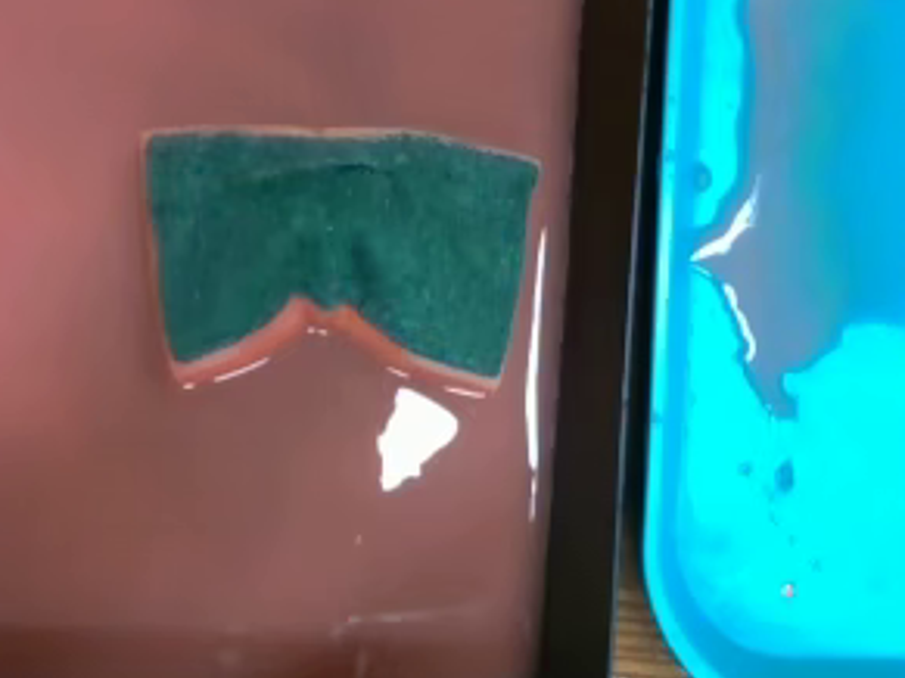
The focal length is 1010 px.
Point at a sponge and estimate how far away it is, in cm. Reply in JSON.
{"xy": [337, 247], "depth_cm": 22.4}
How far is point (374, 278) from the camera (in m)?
0.227
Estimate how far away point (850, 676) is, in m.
0.266
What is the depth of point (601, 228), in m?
0.242
